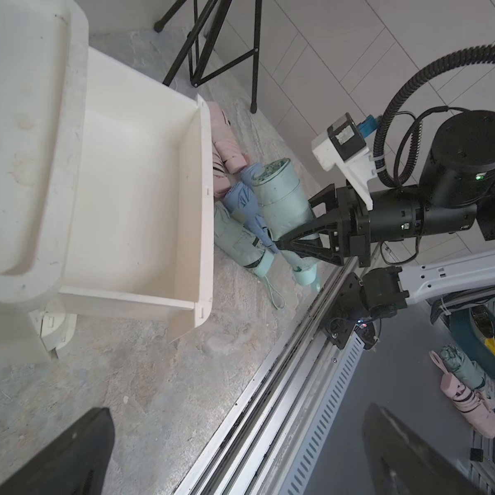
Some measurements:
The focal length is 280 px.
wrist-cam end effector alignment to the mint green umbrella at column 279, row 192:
Right: 4.8 cm, then up: 0.3 cm
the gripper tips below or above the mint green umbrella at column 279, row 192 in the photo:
Below
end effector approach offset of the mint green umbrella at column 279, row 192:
27.4 cm
